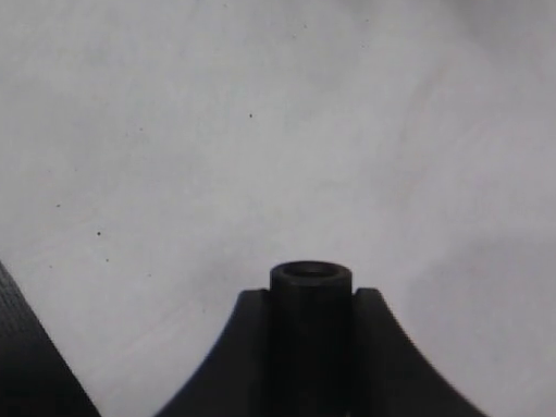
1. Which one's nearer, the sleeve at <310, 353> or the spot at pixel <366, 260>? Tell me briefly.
Closer: the sleeve at <310, 353>
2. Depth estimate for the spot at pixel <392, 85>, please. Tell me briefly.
Roughly 11.6 inches.
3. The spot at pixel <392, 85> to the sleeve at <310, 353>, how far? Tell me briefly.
Looks like 8.7 inches.
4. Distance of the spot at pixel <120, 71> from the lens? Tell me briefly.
The spot at pixel <120, 71> sits about 11.5 inches away.
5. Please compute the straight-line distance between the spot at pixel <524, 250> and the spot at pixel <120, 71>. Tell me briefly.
Close to 9.6 inches.
